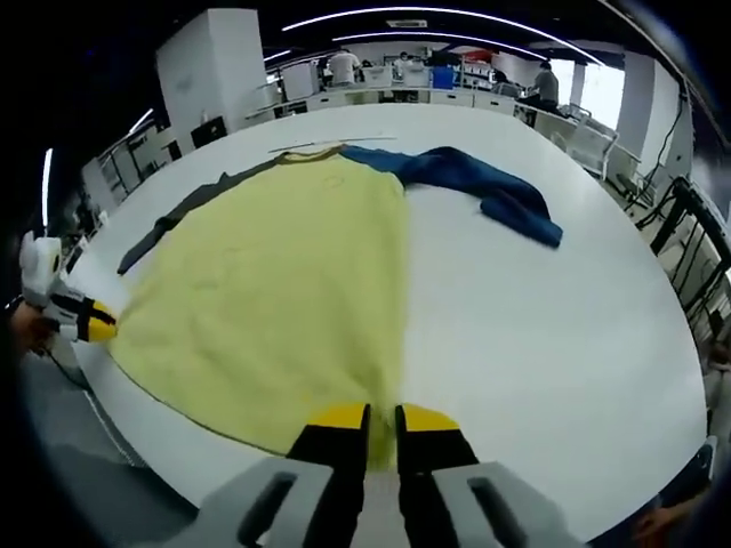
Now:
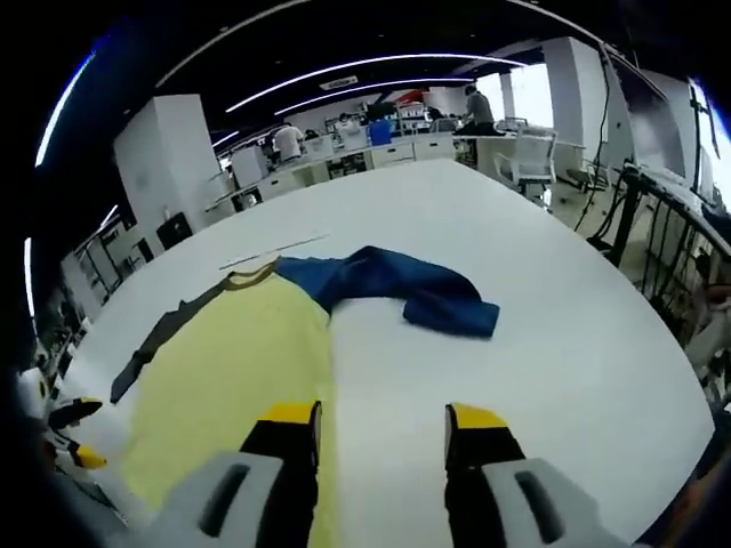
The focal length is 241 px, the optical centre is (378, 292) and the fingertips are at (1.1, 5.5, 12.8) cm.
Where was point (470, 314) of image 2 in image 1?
[541, 223]
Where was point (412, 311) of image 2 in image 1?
[490, 205]
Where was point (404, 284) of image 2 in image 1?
[484, 183]
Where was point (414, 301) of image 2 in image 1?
[491, 198]
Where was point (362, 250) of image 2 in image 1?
[438, 149]
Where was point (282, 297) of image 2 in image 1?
[348, 172]
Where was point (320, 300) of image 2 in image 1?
[395, 176]
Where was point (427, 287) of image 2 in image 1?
[506, 189]
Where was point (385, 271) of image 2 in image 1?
[463, 169]
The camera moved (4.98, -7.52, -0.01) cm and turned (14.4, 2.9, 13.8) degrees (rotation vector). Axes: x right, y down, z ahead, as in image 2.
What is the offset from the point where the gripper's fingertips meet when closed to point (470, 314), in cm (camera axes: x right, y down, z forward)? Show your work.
In image 1: (541, 223)
Lens distortion: too large to triangulate
Estimated depth ≈ 22.3 cm
Right of the camera ≈ 8.9 cm
Down from the camera ≈ 2.1 cm
Offset = (right, down, depth) - fingertips = (8.9, 2.1, 22.3) - (1.1, 5.5, 12.8) = (7.8, -3.4, 9.5) cm
Would the fingertips close on that exact spot? no
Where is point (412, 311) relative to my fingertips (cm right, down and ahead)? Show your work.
In image 1: (490, 205)
Lens distortion: too large to triangulate
Estimated depth ≈ 24.3 cm
Right of the camera = (x - centre x) * depth / focal length = (412 - 378) * 24.3 / 241 = 3.4 cm
Down from the camera = (y - centre y) * depth / focal length = (311 - 292) * 24.3 / 241 = 1.9 cm
Offset = (right, down, depth) - fingertips = (3.4, 1.9, 24.3) - (1.1, 5.5, 12.8) = (2.3, -3.6, 11.5) cm
Would the fingertips close on that exact spot? no
